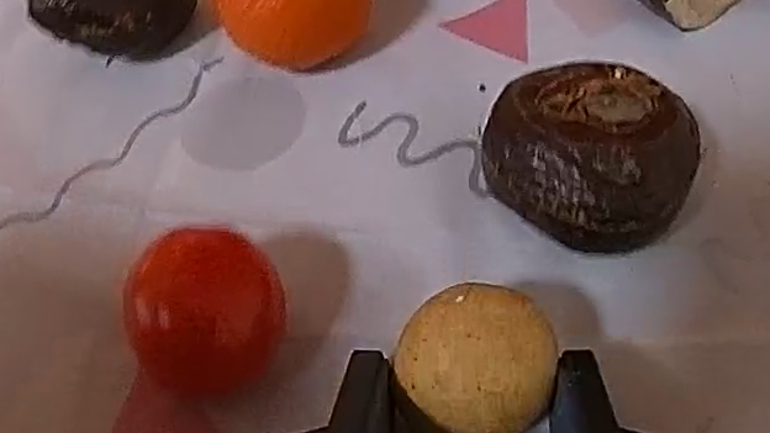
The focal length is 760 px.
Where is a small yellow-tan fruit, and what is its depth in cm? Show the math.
Position in the image: (475, 353)
Edge pixels: (422, 305), (536, 420)
Apparent span = sqrt((536 - 422)**2 + (420 - 305)**2) = 162 px
Actual span ~ 2.5 cm
Distance = focal length * actual span / apparent span = 760 * 2.5 / 162 = 11.7 cm
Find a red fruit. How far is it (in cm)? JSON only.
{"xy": [201, 291], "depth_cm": 11.9}
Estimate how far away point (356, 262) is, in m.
0.148
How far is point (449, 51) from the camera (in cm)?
18.9
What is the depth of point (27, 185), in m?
0.159
